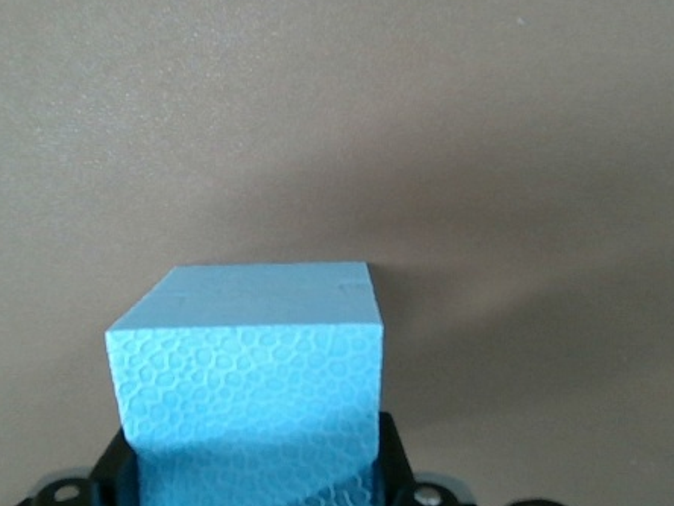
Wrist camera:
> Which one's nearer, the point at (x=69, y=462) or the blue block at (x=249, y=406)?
blue block at (x=249, y=406)
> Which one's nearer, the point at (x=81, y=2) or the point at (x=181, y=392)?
point at (x=181, y=392)
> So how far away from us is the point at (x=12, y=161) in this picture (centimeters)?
17.6
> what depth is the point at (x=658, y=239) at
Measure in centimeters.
18.4
